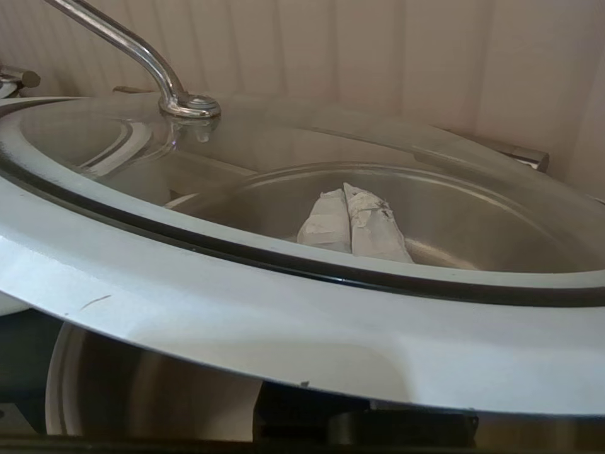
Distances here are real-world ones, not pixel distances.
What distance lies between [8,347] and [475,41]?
506 millimetres

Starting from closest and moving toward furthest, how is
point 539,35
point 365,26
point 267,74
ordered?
point 539,35, point 365,26, point 267,74

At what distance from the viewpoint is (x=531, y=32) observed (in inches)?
11.93

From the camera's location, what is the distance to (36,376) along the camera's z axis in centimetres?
35.9

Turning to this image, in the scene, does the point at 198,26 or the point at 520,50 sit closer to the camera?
the point at 520,50

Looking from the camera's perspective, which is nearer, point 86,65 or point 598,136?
point 598,136

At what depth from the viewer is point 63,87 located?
2.856 ft

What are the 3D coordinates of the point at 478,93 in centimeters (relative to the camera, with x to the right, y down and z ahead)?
(15.4, -11.8, 35.0)

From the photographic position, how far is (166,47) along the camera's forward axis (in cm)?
60.5

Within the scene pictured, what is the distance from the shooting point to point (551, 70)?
30.6cm

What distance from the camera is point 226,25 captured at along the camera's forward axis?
506mm

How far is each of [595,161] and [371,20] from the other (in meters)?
0.231

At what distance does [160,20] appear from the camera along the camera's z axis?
0.579m

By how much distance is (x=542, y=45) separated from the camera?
0.302 m

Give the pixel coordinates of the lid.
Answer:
(287, 303)

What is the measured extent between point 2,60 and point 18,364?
0.943 metres

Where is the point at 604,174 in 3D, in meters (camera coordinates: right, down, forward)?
(0.242, -0.042, 0.314)

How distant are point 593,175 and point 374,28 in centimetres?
23.2
